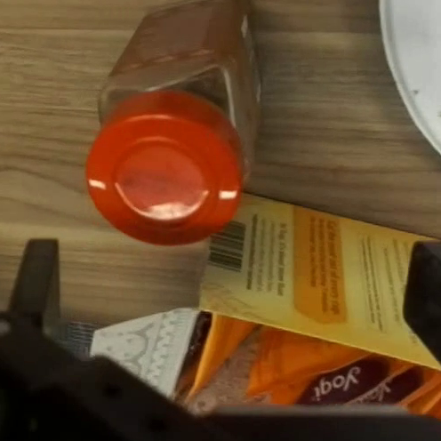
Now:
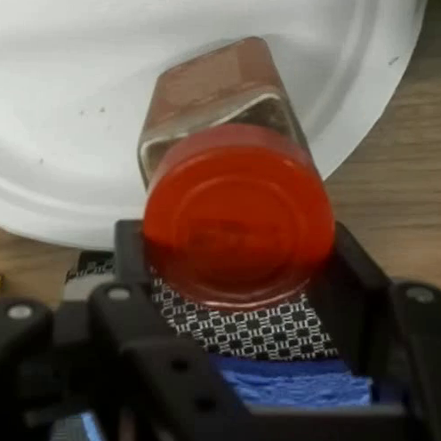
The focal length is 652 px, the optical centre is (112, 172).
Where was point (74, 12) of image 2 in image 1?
out of view
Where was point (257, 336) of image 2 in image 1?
out of view
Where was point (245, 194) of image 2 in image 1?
out of view
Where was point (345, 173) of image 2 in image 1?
out of view
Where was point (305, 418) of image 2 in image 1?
on the gripper
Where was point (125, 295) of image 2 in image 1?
on the gripper
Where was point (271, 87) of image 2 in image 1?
out of view
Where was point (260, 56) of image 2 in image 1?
out of view
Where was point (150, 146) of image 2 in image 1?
out of view
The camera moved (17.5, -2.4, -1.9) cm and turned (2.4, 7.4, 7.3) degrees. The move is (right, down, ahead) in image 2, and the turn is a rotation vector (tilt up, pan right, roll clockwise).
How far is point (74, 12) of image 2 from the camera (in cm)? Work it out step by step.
In image 1: out of view, so can't triangulate
Estimated depth ~ 25.1 cm
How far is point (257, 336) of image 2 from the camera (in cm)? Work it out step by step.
In image 1: out of view, so can't triangulate
Estimated depth ~ 24.7 cm
